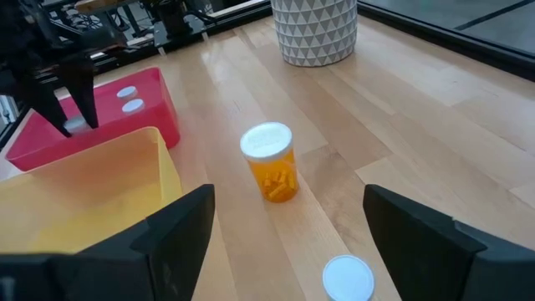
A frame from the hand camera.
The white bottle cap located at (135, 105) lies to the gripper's left.
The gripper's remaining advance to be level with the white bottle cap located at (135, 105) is 234 mm.
